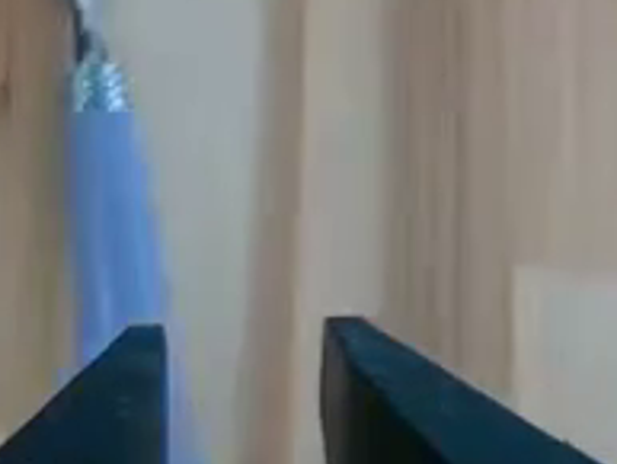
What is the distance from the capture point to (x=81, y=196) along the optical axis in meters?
0.179

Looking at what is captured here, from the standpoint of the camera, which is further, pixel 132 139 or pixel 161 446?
pixel 132 139

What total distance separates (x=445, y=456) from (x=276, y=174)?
123 mm

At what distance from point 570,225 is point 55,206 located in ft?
0.333

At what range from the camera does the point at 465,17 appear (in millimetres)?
218

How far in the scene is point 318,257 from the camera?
0.195 meters

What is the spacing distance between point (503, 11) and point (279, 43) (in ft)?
0.163

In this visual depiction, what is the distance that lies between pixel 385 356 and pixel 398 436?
15mm

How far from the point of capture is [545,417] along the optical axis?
20.3 centimetres

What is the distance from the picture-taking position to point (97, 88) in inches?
7.14

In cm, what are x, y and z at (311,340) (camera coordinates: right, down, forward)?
(0.0, 2.0, 19.2)

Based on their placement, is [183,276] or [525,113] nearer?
[183,276]

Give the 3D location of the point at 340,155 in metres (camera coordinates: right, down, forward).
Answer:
(0.005, -0.015, 0.202)

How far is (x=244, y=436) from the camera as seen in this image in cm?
18.3

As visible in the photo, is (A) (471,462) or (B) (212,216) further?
(B) (212,216)

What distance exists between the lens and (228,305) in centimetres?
18.8

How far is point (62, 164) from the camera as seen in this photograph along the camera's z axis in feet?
0.601

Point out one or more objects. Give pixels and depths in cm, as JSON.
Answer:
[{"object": "handle", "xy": [129, 241], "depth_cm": 17.7}]
